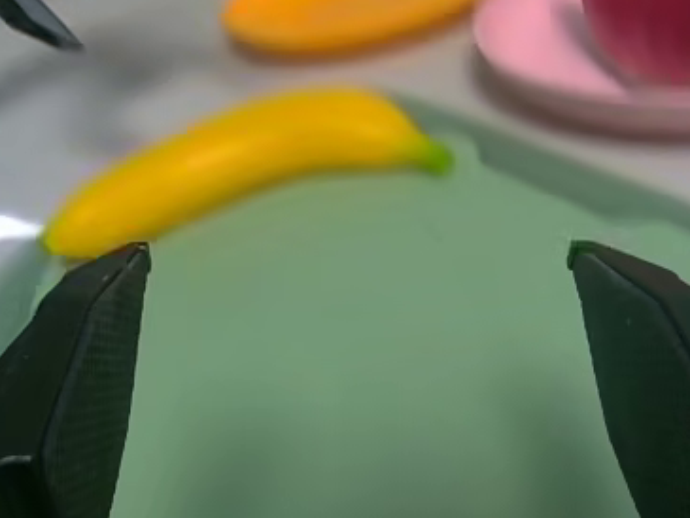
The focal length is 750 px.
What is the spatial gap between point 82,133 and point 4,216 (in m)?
0.076

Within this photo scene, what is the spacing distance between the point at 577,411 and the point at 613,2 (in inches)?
6.68

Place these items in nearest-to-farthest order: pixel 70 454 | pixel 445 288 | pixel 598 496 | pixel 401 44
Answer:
pixel 70 454 < pixel 598 496 < pixel 445 288 < pixel 401 44

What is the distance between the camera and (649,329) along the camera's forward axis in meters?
0.102

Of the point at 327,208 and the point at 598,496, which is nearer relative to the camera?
the point at 598,496

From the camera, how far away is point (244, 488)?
19.2 cm

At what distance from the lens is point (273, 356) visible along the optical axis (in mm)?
228

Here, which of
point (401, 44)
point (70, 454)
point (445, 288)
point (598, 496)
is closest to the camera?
point (70, 454)

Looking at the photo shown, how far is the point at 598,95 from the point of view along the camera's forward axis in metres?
0.272

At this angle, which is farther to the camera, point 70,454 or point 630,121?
point 630,121

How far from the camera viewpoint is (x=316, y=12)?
462mm

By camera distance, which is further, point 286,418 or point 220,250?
point 220,250

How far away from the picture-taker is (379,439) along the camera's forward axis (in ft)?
0.637

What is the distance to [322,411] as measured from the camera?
20.6 centimetres

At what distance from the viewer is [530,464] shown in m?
0.179

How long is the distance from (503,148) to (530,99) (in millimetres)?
31

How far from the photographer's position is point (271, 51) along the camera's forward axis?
417 mm

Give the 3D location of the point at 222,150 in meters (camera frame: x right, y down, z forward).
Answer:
(-0.050, -0.044, 0.299)

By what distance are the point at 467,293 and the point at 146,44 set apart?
0.355m

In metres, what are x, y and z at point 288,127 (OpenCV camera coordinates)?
(-0.023, -0.053, 0.299)

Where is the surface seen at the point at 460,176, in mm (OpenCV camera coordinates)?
(42, -30, 275)

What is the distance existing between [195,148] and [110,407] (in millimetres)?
209

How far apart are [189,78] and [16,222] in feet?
0.444
